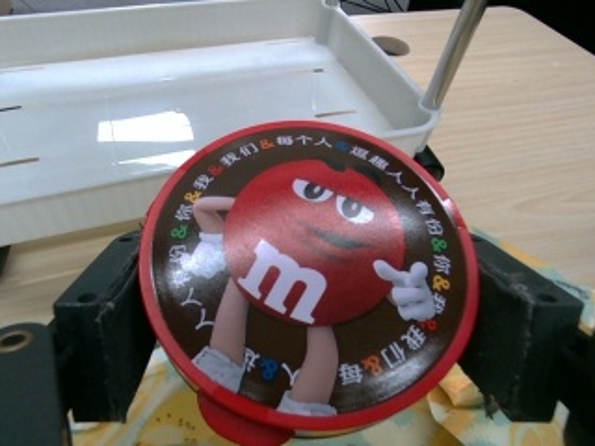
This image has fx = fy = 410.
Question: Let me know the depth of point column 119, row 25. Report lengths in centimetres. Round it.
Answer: 33 centimetres.

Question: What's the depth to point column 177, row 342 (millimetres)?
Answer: 69 millimetres.

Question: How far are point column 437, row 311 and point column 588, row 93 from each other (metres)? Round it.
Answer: 0.54 metres.

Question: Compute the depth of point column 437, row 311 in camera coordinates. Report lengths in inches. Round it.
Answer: 3 inches.

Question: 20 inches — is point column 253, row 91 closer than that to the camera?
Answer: Yep.

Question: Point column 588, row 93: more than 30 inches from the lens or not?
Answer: Nope.

